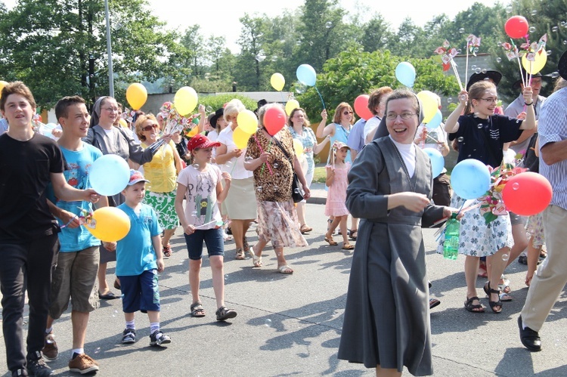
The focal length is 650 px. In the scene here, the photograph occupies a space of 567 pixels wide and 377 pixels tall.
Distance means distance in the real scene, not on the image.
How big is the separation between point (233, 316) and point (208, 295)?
1.10m

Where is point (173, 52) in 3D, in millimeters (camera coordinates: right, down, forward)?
(-7286, -9013, 42812)

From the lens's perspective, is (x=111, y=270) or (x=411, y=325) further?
(x=111, y=270)

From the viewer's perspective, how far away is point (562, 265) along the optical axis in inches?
187

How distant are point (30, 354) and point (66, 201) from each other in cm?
113

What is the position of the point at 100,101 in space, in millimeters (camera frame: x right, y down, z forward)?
(-1938, -919, 6832)

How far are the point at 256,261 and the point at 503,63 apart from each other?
1678 centimetres

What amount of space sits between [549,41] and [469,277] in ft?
54.2

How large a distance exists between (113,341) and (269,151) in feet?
10.1

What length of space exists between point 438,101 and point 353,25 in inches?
2470

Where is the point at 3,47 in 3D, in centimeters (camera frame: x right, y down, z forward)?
(-1663, -839, 3838)

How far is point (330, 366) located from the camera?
4.78 metres

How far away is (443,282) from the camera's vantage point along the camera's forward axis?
7121 millimetres

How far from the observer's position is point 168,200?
8.38 metres

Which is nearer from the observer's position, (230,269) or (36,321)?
(36,321)

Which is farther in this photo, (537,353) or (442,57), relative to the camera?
(442,57)

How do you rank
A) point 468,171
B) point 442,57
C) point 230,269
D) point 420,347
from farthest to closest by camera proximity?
point 230,269, point 442,57, point 468,171, point 420,347

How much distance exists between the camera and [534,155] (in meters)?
7.10

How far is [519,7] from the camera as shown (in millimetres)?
21609

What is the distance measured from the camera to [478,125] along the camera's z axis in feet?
19.8

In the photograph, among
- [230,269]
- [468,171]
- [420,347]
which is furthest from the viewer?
[230,269]

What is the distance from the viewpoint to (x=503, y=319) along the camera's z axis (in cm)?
577

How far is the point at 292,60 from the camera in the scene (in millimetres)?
69500
